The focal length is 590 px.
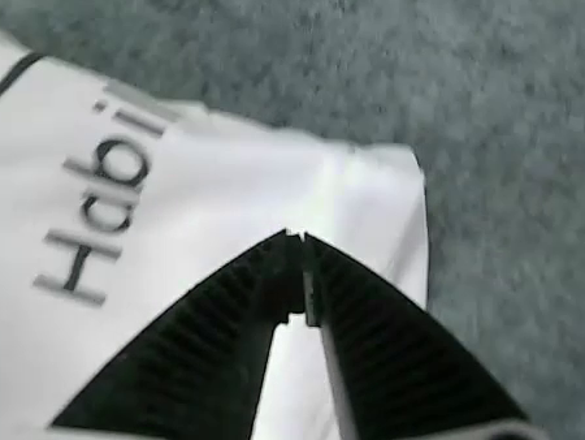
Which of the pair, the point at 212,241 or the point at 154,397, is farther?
the point at 212,241

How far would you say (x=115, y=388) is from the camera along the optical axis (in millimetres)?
92

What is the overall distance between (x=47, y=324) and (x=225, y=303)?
0.290 feet

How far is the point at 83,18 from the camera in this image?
0.16 metres

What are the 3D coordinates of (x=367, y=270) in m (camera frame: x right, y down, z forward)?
(0.015, 0.010, 0.120)

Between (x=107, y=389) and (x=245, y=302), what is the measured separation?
0.095 feet

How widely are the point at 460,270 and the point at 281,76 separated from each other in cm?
8.1

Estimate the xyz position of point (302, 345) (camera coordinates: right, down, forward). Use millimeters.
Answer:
(3, 37, 178)

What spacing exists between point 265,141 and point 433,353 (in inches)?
3.52

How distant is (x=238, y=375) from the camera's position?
0.322 feet

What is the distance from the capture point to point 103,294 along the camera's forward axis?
0.17 m

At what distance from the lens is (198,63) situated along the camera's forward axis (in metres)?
0.17

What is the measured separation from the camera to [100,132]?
6.55 inches

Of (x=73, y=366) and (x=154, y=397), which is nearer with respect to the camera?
(x=154, y=397)

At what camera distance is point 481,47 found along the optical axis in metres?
0.17

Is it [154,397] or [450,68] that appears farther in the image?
[450,68]

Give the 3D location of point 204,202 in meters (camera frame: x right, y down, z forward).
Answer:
(-0.025, -0.005, 0.171)

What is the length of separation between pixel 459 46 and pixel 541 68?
0.03m

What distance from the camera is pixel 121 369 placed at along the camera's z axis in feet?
0.31

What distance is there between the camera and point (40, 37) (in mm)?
164

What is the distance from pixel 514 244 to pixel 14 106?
0.497 feet
